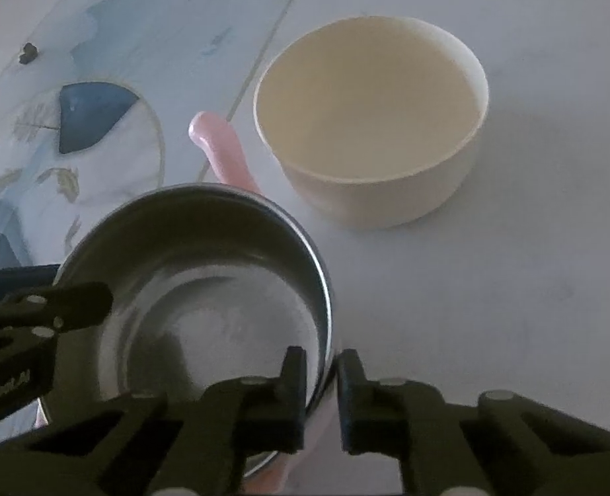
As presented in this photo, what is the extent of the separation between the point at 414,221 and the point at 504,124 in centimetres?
8.6

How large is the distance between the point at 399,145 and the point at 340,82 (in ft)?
0.163

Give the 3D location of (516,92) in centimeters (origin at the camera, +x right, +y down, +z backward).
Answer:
(13.1, -9.7, -27.7)

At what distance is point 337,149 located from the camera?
28.1 centimetres

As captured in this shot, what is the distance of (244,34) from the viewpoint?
351mm

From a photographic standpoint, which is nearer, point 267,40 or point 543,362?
point 543,362

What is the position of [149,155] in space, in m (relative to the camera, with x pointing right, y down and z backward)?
(-0.104, -0.062, -0.313)

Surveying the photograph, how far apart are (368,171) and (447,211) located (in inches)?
1.99

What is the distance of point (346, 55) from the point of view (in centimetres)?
25.8

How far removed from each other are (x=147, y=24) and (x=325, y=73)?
8.65 inches

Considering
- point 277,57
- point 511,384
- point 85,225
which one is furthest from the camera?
point 85,225

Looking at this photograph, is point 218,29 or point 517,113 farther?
point 218,29

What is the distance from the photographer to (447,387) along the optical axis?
0.696ft

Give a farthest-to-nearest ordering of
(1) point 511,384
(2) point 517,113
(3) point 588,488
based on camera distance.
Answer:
(2) point 517,113
(1) point 511,384
(3) point 588,488

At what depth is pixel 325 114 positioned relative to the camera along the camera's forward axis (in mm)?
277

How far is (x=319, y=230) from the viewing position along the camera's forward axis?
0.261 meters

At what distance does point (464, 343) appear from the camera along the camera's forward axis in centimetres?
21.9

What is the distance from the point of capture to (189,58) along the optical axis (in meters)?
0.350

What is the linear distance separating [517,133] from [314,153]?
0.120m

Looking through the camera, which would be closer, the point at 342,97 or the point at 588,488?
the point at 588,488

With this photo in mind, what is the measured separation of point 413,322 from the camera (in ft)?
0.753

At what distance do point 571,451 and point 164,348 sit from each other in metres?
0.165

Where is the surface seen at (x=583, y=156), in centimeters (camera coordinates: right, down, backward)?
(16.0, -5.3, -24.8)
